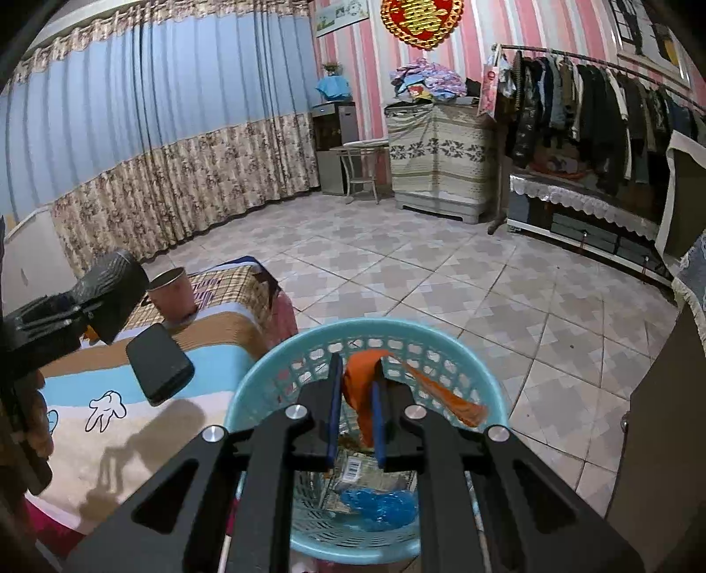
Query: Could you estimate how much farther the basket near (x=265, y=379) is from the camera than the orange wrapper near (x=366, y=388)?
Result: Something like 159 mm.
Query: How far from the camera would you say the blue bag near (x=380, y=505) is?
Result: I'd say 253 mm.
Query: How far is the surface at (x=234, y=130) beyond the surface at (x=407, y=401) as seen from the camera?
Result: The surface at (x=234, y=130) is 2058 mm farther back.
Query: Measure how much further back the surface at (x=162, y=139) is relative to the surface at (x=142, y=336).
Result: 1344 mm farther.
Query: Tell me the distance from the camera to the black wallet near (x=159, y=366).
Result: Estimated at 272 mm.
